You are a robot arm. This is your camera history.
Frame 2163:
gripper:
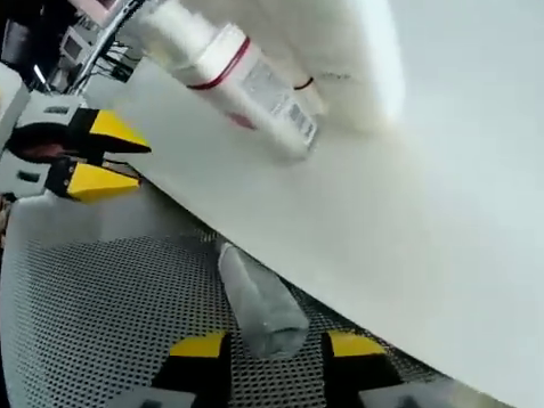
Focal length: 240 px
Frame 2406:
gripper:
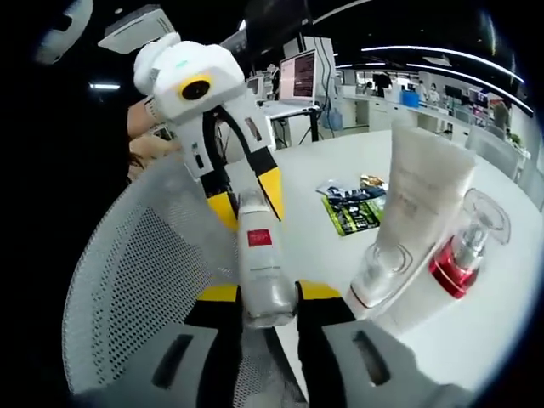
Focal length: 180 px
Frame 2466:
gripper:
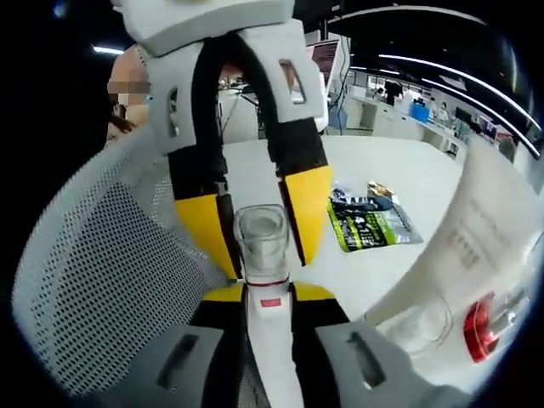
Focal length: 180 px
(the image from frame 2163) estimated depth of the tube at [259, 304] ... 11.7 cm
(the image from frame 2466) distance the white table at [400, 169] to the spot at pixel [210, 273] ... 51.6 cm
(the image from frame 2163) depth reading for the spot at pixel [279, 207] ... 14.7 cm
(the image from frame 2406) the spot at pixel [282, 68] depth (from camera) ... 70.8 cm
